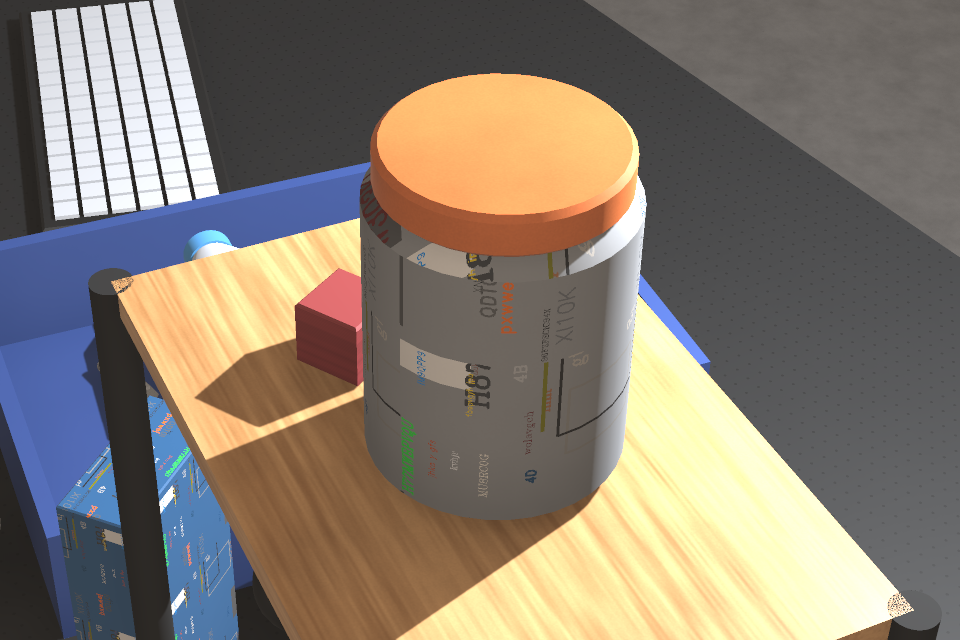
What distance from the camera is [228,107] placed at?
4.633 ft

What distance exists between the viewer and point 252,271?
713 millimetres

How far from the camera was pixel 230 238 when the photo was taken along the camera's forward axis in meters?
1.21

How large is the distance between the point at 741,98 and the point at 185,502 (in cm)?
218.4

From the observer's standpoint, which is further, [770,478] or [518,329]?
[770,478]

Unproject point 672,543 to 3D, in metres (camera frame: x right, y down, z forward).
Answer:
(0.062, 0.072, 0.606)

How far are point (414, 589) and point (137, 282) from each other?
188 mm

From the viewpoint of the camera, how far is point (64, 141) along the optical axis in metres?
1.34

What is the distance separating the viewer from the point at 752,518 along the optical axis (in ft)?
2.02

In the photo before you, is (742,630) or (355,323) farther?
(355,323)

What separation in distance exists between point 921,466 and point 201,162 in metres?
0.54

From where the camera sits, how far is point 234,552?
101.3cm

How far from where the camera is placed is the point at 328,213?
4.018 ft

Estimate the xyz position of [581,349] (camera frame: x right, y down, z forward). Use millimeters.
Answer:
(31, 9, 569)

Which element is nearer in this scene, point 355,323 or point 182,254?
point 355,323

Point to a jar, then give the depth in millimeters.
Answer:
[499,293], 547 millimeters

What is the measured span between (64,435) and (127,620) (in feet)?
0.89

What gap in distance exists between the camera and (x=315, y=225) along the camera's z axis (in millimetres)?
1226
